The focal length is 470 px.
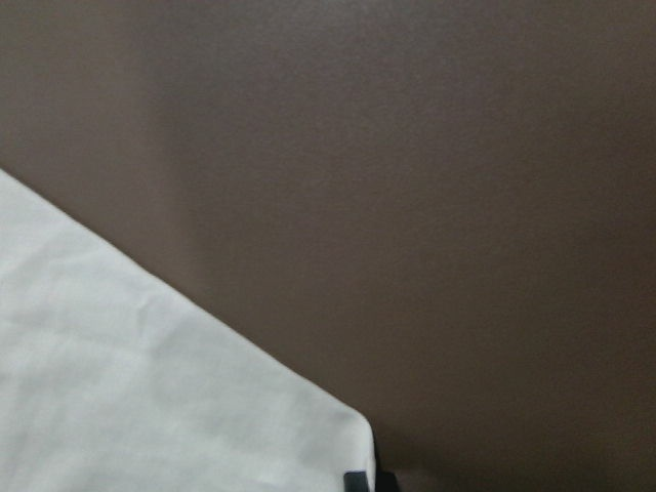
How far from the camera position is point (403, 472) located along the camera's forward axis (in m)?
0.159

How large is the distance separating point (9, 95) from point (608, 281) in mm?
212

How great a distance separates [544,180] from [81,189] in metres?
0.156

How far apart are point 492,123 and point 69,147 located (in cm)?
14.4

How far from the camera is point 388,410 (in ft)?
0.521

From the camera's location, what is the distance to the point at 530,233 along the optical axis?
0.150 meters

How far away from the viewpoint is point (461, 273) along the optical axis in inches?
6.03

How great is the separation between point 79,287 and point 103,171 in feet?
0.137

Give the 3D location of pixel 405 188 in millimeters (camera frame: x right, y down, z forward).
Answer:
(25, -18, 154)

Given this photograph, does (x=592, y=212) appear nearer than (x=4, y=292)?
Yes

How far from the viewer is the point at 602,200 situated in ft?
0.480

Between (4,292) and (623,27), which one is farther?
(4,292)

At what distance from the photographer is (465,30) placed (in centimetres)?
14.8

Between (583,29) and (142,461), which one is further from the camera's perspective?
(142,461)

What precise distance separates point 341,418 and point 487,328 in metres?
0.056

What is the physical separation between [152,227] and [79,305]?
0.039 metres

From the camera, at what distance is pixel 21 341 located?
0.171 metres

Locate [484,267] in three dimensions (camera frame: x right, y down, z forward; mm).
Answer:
(50, 7, 152)

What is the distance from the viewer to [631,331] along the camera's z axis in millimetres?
147

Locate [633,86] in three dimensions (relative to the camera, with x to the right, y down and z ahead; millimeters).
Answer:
(92, -48, 143)

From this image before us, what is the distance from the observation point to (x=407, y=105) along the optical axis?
0.152 m
